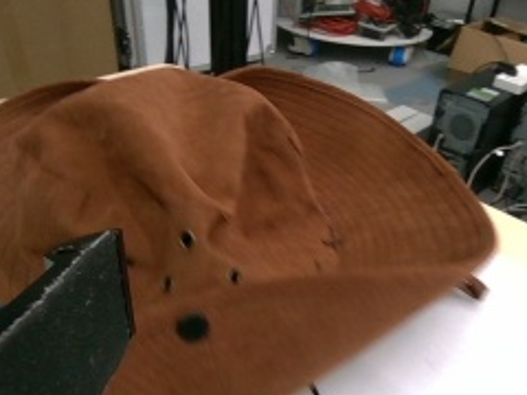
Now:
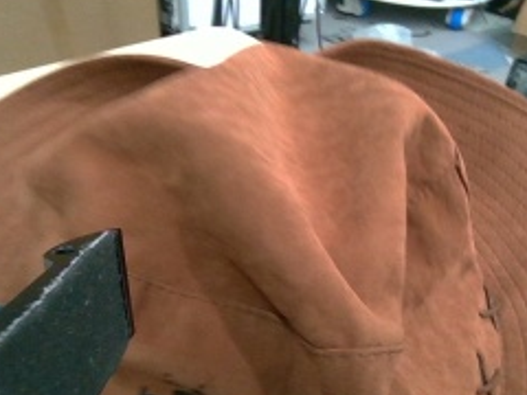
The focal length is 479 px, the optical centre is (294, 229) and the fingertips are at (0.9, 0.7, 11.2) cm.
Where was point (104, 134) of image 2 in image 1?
[62, 113]
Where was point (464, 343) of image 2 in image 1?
[306, 255]
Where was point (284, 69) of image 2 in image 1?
[183, 83]
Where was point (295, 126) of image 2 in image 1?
[184, 114]
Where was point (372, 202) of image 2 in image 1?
[220, 149]
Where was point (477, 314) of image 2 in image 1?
[320, 241]
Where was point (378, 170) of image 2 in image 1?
[225, 132]
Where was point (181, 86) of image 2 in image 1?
[106, 86]
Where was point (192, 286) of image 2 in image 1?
[114, 196]
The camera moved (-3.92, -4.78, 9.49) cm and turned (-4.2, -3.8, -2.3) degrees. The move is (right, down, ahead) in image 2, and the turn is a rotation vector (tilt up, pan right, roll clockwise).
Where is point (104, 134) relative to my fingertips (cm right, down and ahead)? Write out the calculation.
Same point in image 1: (62, 113)
Lens distortion: small
With the camera's turn undone = (62, 113) rotated by (4.2, 3.8, 2.3) degrees = (101, 70)
Parallax in y = 70 − 134 = -64 px
Pixels from centre = 70 − 229 = -159 px
Depth = (focal length × move down − pixels from centre × move ahead) ÷ parallax = (479 × (-4.78) − (-159) × 9.49) ÷ (-64) = (-2289.62 − (-1508.91)) ÷ (-64) = -780.71 ÷ (-64) = 12.2 cm
Right of the camera = (x − centre x) × depth ÷ focal length = (104 − 294) × 12.2 ÷ 479 = -4.8 cm
Down from the camera = (y − centre y) × depth ÷ focal length = (134 − 229) × 12.2 ÷ 479 = -2.4 cm
From the fingertips = (right, down, depth) − fingertips = (-4.8, -2.4, 12.2) − (0.9, 0.7, 11.2) = (-5.7, -3.1, 1.0) cm
Is that point where the fingertips would close? no
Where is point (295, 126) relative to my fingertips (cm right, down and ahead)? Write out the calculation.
Same point in image 1: (184, 114)
Lens distortion: small
With the camera's turn undone = (184, 114) rotated by (4.2, 3.8, 2.3) degrees = (220, 74)
Parallax in x = 220 − 295 = -75 px
Pixels from centre = 220 − 294 = -74 px
Depth = (focal length × move right − pixels from centre × move ahead) ÷ parallax = (479 × (-3.92) − (-74) × 9.49) ÷ (-75) = (-1877.68 − (-702.26)) ÷ (-75) = -1175.42 ÷ (-75) = 15.7 cm
Right of the camera = (x − centre x) × depth ÷ focal length = (295 − 294) × 15.7 ÷ 479 = 0.0 cm
Down from the camera = (y − centre y) × depth ÷ focal length = (126 − 229) × 15.7 ÷ 479 = -3.4 cm
From the fingertips = (right, down, depth) − fingertips = (0.0, -3.4, 15.7) − (0.9, 0.7, 11.2) = (-0.9, -4.1, 4.5) cm
Is that point where the fingertips would close? no
